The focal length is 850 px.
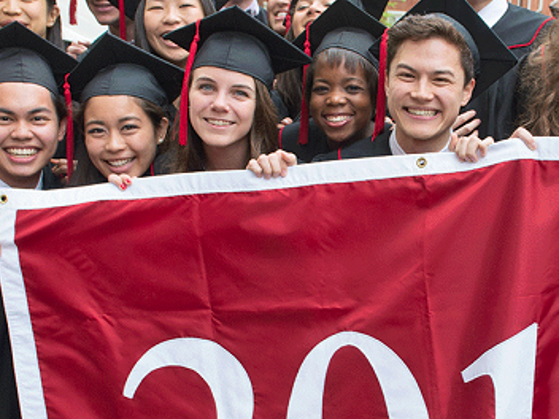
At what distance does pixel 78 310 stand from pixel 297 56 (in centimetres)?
146

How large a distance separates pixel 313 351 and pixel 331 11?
2000mm

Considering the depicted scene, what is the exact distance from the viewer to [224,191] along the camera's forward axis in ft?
8.66

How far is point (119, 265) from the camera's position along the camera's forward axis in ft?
8.95

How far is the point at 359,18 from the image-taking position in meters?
3.98

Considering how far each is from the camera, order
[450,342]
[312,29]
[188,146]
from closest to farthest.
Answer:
[450,342]
[188,146]
[312,29]

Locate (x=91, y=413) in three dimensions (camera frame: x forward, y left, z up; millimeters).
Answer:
(2765, 582, -646)

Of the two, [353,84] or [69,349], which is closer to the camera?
[69,349]

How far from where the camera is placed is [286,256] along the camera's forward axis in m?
2.58

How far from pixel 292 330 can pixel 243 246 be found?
0.97 feet

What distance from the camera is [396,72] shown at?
10.1 ft

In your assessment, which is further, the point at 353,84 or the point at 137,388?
the point at 353,84

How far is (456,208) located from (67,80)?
1.81 m

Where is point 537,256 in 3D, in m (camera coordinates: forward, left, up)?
(2.30, -0.72, -0.13)

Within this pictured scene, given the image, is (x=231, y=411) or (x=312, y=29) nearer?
(x=231, y=411)

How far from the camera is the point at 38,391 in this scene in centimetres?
280

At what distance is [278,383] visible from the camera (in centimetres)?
257

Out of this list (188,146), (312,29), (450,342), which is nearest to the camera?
(450,342)

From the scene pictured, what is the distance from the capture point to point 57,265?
2777mm

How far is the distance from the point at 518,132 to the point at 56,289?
150cm

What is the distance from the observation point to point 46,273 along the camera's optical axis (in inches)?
110

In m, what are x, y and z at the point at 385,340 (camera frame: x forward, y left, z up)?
(2.46, -0.31, -0.38)

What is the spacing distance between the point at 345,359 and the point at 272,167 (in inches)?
24.1
